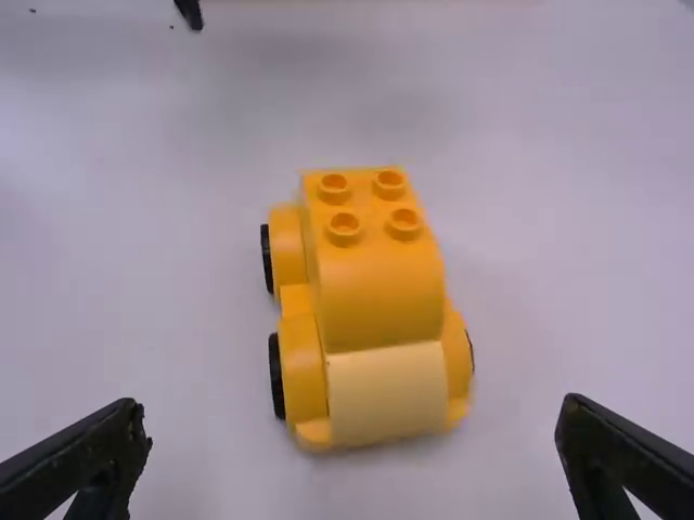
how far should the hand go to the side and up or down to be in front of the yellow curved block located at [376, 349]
right: 7 mm, up: 1 mm

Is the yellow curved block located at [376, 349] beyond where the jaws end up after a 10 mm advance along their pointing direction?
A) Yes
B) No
A)

